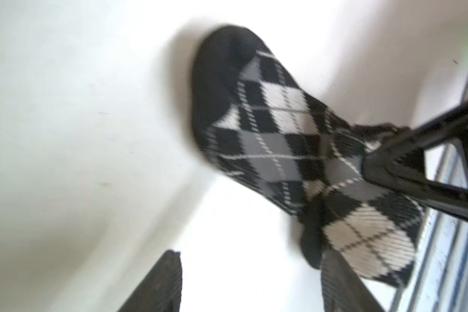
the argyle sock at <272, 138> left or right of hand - right
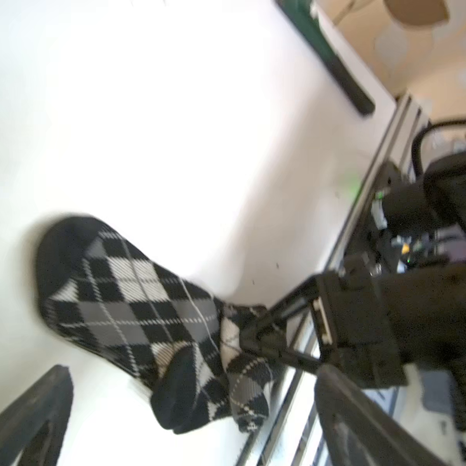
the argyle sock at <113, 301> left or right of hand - left
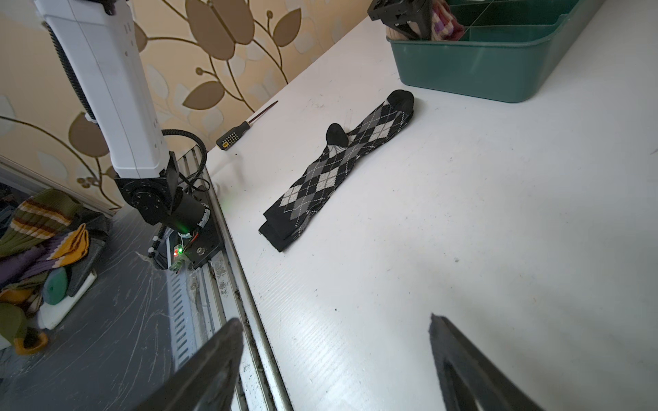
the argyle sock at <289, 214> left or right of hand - left
